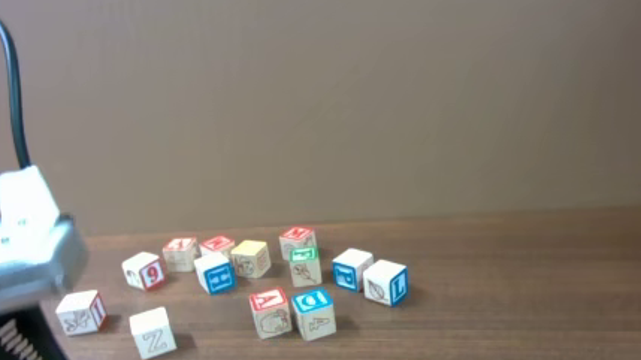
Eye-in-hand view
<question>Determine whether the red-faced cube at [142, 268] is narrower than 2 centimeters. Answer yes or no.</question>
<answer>no</answer>
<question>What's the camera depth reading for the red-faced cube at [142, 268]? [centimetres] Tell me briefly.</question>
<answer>About 52.1 centimeters.</answer>
